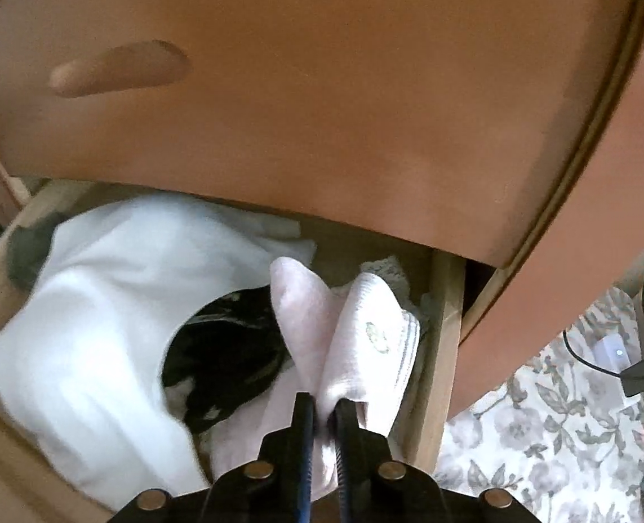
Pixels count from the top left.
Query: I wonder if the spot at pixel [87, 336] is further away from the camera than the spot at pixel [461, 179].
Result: yep
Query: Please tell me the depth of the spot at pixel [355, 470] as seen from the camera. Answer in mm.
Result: 74
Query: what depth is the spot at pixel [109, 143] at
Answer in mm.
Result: 158
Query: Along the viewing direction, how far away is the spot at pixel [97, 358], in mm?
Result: 155
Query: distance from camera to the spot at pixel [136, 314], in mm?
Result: 159
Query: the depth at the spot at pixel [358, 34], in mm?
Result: 91
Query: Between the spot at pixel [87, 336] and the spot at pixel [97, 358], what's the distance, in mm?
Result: 15
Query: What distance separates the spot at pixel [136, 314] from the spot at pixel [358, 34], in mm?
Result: 160
